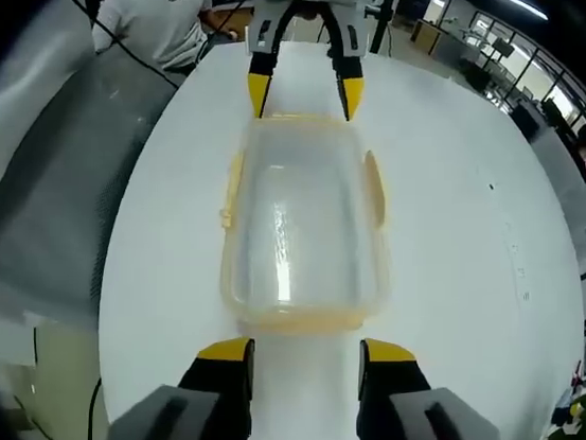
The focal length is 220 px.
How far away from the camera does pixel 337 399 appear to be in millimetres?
151

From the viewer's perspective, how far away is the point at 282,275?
0.202 meters

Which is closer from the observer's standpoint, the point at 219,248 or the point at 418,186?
the point at 219,248

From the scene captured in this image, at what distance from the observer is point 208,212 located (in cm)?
22.6

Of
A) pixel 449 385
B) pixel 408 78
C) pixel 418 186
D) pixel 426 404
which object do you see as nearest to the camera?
pixel 426 404

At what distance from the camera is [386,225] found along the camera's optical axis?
0.768ft

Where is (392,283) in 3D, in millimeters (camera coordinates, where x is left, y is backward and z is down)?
(-101, -205, 64)

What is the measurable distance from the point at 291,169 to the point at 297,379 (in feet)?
0.728

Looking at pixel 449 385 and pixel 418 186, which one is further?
pixel 418 186

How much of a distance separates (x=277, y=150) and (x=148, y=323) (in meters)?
0.246

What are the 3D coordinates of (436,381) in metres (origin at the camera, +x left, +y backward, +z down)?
(-0.151, -0.154, 0.171)

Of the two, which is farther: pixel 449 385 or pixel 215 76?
pixel 215 76

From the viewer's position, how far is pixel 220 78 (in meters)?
0.358

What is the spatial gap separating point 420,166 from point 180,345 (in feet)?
1.212

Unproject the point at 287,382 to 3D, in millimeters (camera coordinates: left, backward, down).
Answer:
(6, -157, 141)

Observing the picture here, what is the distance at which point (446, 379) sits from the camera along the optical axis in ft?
0.506

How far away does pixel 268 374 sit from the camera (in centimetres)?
16.0

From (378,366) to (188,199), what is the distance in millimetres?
236

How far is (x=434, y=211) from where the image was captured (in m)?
0.250

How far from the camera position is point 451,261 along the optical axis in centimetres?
22.0

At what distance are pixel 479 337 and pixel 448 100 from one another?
56.9 cm

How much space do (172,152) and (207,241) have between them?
14.8 centimetres

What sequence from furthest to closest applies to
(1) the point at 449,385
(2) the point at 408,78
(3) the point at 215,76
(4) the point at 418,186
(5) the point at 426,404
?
1. (2) the point at 408,78
2. (3) the point at 215,76
3. (4) the point at 418,186
4. (1) the point at 449,385
5. (5) the point at 426,404
